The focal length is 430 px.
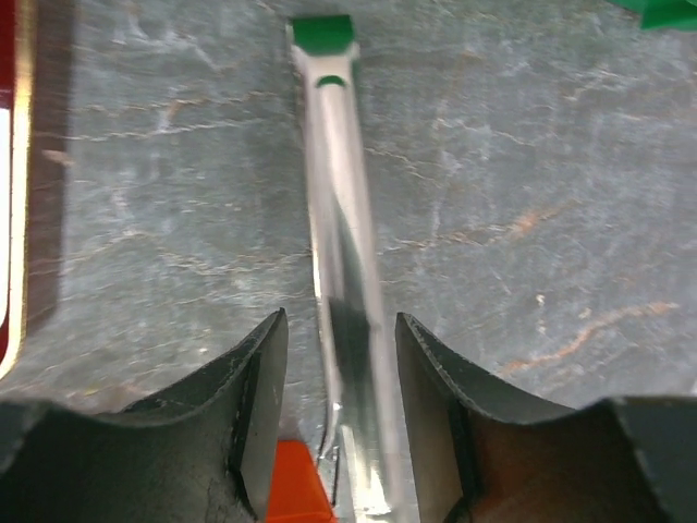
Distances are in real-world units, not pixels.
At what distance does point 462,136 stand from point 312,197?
0.291ft

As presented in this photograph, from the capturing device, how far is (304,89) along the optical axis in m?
0.170

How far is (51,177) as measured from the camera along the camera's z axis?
0.157m

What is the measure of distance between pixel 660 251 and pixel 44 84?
14.59 inches

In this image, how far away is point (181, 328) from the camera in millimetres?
193

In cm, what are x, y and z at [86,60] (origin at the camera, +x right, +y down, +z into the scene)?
(-9.2, -7.2, 15.0)

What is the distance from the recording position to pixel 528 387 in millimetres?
297

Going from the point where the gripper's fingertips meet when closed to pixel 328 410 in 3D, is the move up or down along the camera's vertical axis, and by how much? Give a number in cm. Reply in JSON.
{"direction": "down", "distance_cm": 6.2}

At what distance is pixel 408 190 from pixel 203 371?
0.147 metres

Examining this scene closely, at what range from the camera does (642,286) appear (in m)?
0.308

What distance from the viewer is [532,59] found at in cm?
21.5

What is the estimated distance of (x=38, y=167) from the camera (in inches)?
6.08

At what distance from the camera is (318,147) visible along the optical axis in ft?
0.559

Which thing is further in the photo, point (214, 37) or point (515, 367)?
point (515, 367)

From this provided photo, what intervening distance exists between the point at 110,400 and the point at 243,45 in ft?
0.540

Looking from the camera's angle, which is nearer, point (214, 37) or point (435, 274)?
point (214, 37)

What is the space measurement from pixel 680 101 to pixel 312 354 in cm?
27.4

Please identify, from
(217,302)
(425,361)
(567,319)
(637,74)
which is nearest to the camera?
(425,361)

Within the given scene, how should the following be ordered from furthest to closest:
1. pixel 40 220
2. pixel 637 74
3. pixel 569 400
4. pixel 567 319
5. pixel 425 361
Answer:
pixel 569 400 → pixel 567 319 → pixel 637 74 → pixel 40 220 → pixel 425 361

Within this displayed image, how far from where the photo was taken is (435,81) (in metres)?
0.200

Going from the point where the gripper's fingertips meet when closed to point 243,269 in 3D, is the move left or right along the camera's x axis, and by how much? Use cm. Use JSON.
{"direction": "left", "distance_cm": 4.5}

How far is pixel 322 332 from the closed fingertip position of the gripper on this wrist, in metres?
0.055

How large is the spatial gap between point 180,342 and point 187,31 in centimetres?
13.0

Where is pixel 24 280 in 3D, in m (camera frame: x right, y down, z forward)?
(-0.126, 0.007, 0.164)

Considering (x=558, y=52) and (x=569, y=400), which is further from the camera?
(x=569, y=400)

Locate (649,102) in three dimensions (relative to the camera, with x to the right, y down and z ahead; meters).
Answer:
(0.183, -0.096, 0.254)

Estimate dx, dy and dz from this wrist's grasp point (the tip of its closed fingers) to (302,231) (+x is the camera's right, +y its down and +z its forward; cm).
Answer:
(-1.9, -3.5, 5.1)
